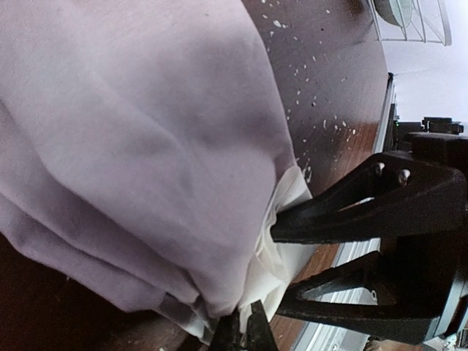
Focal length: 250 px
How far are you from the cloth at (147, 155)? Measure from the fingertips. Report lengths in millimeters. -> 72 mm
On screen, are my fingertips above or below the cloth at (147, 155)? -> below
